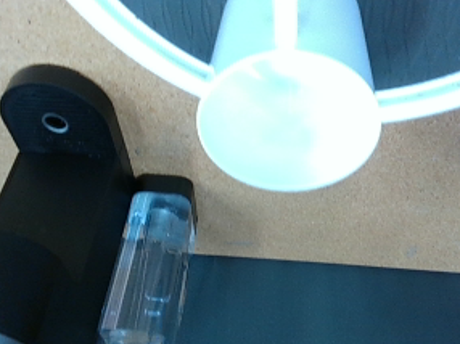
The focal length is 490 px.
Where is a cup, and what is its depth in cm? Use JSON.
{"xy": [288, 121], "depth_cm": 23.5}
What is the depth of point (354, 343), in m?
0.739
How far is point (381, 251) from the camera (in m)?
0.765
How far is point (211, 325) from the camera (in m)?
0.755
